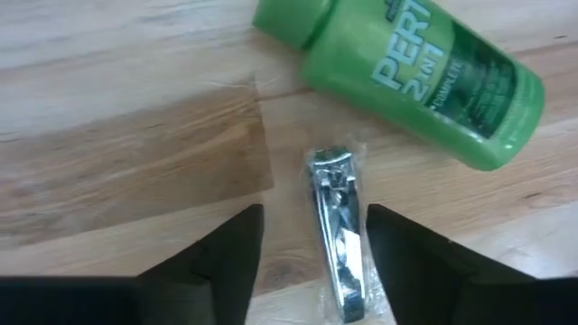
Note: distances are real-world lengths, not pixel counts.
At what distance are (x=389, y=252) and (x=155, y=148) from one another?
7.4 centimetres

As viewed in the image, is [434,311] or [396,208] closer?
[434,311]

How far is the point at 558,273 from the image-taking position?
0.126 metres

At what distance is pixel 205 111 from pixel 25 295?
0.056 m

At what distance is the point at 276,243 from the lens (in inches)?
3.69

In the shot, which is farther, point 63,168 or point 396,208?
point 396,208

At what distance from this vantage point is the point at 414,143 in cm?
9.5

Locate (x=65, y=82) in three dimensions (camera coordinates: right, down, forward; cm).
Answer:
(-5.7, -2.1, 7.3)

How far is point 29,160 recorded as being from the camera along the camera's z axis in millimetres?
77

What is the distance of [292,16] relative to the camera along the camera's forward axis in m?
0.074

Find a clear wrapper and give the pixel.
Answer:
(339, 229)

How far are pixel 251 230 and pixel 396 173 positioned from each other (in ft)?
0.167

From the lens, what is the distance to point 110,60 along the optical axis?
0.242ft

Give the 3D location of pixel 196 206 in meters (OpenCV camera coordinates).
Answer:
(-0.029, 0.012, 0.089)

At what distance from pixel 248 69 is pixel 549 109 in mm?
105

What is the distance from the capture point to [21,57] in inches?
2.77

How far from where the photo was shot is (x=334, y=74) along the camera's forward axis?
7.8cm

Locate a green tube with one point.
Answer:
(407, 73)

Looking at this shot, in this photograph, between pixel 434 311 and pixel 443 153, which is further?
pixel 443 153
